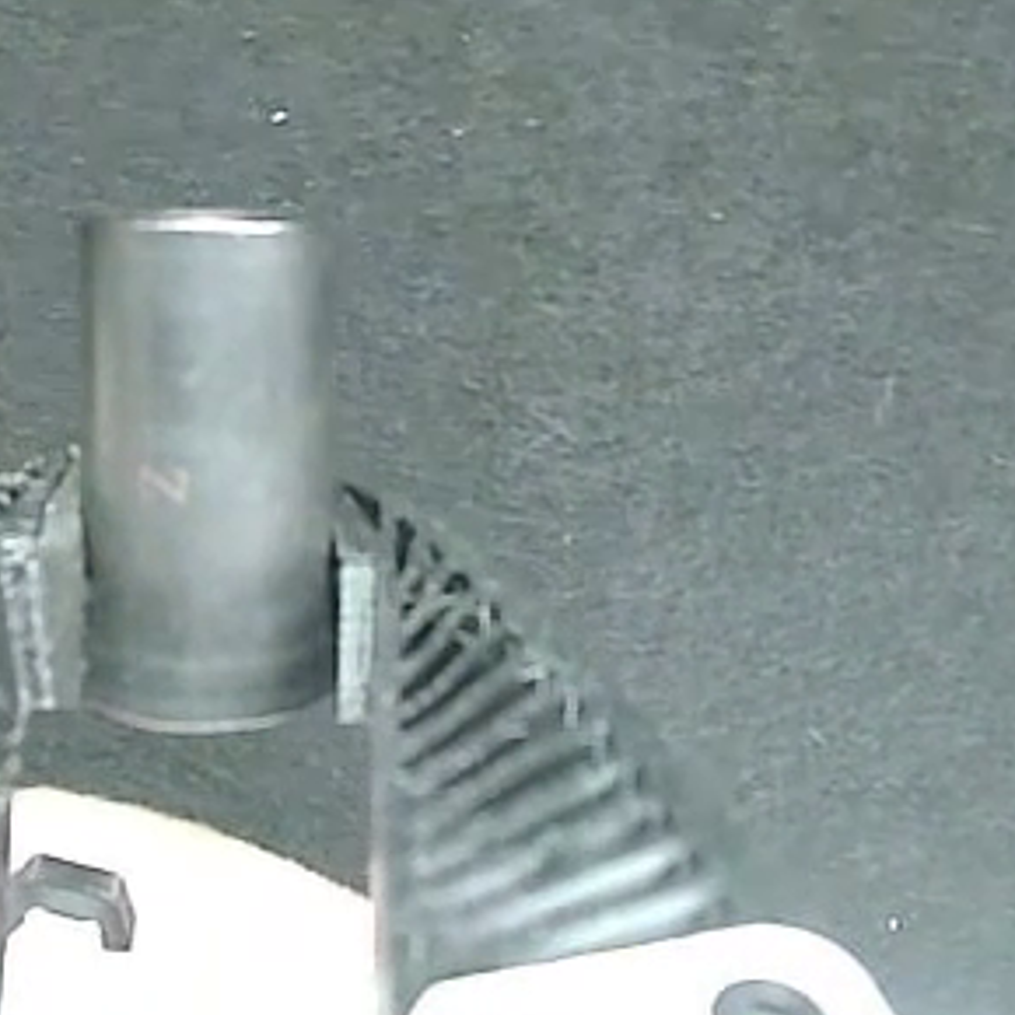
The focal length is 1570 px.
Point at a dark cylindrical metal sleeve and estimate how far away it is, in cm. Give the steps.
Location: (204, 306)
Edge pixels: (210, 211), (210, 729)
Span in pixels = 729 - 211 = 518 px
Actual span ≈ 3.9 cm
Depth = focal length × actual span / span in pixels = 1570 × 3.9 / 518 = 11.8 cm
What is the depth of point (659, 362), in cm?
20.4
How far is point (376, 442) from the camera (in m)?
0.208
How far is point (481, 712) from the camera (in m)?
0.103
